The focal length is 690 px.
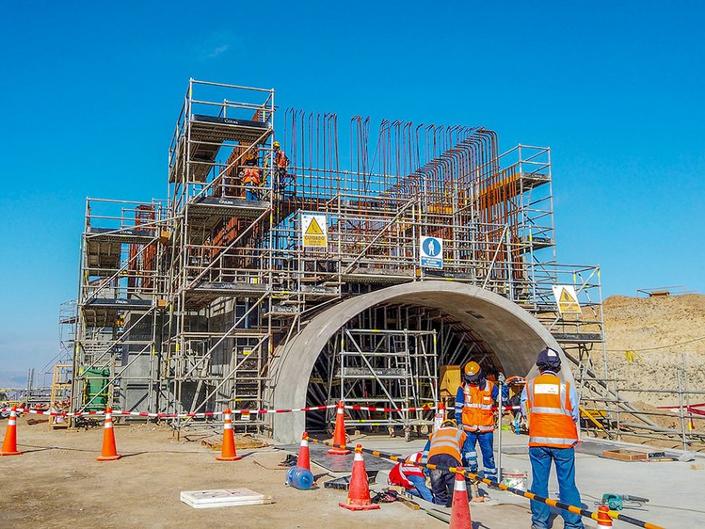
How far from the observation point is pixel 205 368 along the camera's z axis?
21500mm

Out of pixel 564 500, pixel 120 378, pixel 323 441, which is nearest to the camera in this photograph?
pixel 564 500

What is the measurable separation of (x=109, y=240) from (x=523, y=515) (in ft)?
58.3

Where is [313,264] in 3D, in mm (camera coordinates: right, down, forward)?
(-1186, 14, 21121)

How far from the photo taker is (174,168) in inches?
970

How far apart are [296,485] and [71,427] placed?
40.9ft

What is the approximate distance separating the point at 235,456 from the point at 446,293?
7.21 m

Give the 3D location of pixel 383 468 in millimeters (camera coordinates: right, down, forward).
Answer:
(539, 3537, 11940)

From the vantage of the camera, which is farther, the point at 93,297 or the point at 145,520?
the point at 93,297

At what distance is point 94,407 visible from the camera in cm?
2333

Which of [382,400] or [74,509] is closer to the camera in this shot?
[74,509]

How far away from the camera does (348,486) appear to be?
32.5 ft

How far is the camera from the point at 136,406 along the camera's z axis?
22.7 m

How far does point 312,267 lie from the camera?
21.4m

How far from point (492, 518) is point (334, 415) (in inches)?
411

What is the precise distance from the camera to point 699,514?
8859 millimetres

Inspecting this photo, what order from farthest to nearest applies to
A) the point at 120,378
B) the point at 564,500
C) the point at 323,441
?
the point at 120,378, the point at 323,441, the point at 564,500

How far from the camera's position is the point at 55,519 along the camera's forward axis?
8.10 metres

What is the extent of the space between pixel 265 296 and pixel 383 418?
207 inches

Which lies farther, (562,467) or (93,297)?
(93,297)

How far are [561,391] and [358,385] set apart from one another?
1357 cm

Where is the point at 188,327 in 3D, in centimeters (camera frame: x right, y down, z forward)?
(-558, 213, 2342)

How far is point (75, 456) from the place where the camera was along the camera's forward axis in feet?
44.7
